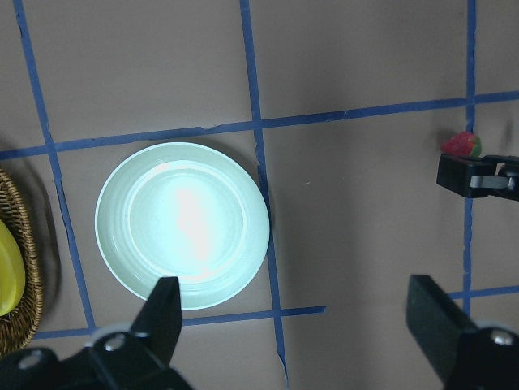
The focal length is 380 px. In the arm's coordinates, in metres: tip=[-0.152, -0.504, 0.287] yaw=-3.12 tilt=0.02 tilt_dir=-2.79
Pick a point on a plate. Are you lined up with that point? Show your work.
Plate: pixel (181, 211)
Going straight down, the gripper lands at: (277, 177)
Gap right in the image ≈ -0.114 m
Gap up in the image ≈ -0.039 m
Image right, in the arm's axes = (cos(yaw), sin(yaw)) = (cos(-3.12), sin(-3.12)) = (-1.000, -0.022)
Image up, in the arm's axes = (-sin(yaw), cos(yaw)) = (0.022, -1.000)
Move = gap right × image right + gap up × image up = -0.114 × (-1.000, -0.022) + (-0.039) × (0.022, -1.000) = (0.113, 0.042) m
New position = tip + move = (-0.152, -0.504) + (0.113, 0.042) = (-0.039, -0.462) m
Length of the move = √(0.113² + 0.042²) = 0.121 m
Lined up (within 0.02 m)? 0.121 ≥ 0.02, so no
